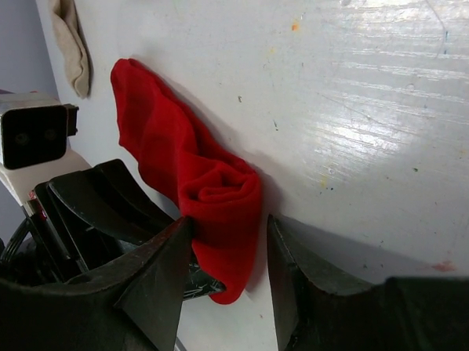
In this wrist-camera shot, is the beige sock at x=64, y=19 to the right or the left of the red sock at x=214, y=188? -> Left
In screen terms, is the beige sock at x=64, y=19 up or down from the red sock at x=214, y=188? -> Up
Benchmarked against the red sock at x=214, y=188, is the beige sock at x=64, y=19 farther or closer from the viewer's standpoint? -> Farther
